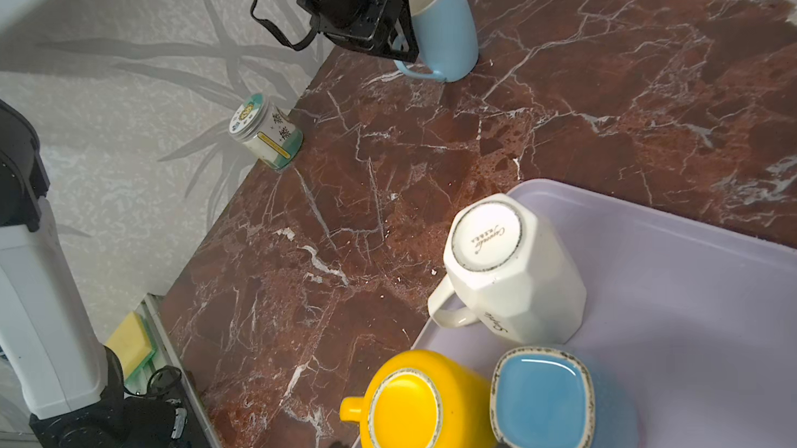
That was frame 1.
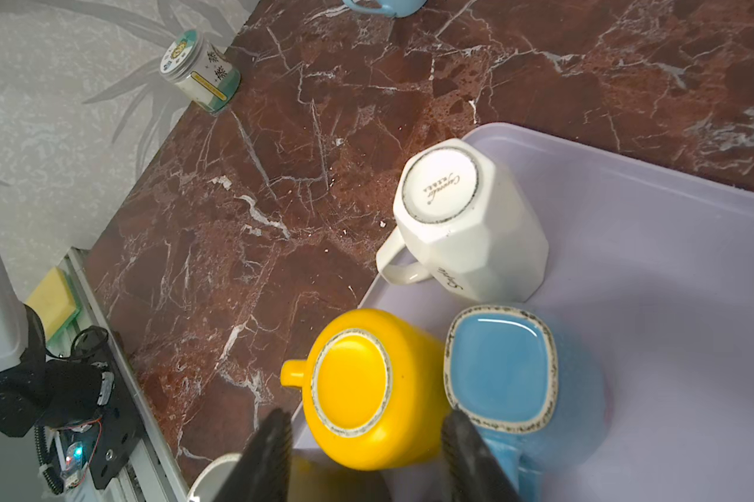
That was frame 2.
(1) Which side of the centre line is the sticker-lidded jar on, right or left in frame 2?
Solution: Left
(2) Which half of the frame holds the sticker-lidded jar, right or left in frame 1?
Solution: Left
